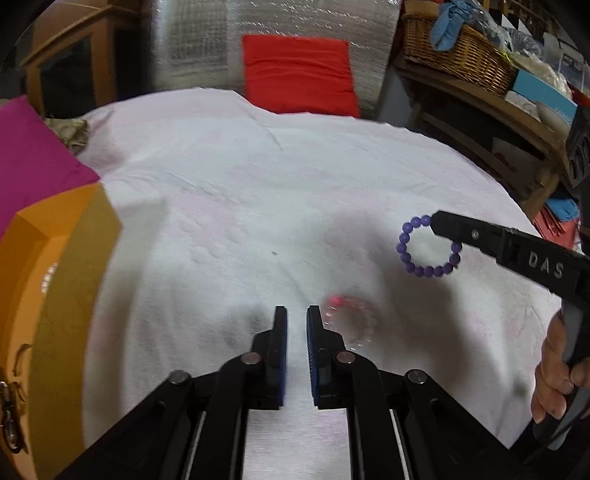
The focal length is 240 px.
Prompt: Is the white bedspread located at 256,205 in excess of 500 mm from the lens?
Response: no

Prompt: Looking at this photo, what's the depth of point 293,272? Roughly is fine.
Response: about 204 mm

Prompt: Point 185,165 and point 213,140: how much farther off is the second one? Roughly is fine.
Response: about 71 mm

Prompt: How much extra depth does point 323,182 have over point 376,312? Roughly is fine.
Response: about 121 mm

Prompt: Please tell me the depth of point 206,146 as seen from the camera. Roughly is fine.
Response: about 379 mm

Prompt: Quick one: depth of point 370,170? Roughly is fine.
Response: about 342 mm

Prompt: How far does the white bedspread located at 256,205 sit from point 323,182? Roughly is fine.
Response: about 97 mm

